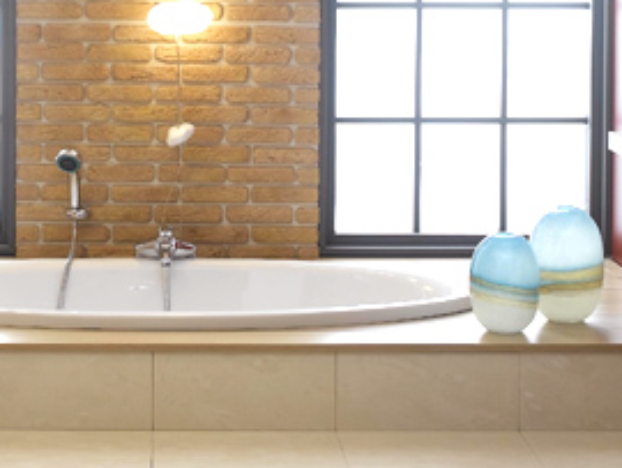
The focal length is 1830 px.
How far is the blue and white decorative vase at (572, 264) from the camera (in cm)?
534.4
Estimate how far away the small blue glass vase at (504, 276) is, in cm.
523.8
